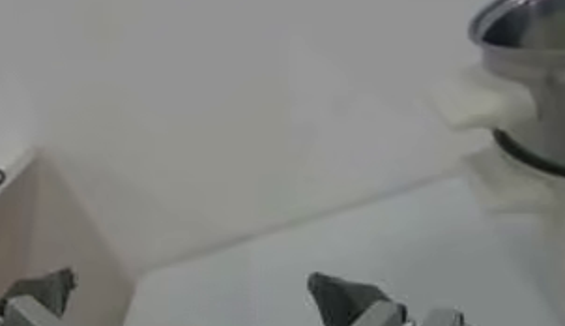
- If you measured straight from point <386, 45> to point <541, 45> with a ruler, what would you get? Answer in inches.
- 8.9 in
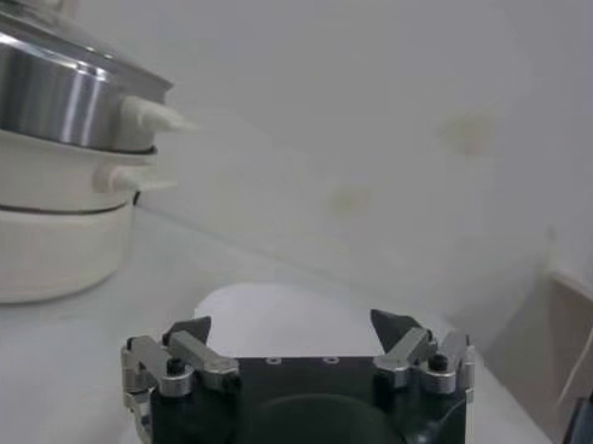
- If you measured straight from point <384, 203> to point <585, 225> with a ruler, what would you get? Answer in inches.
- 14.1 in
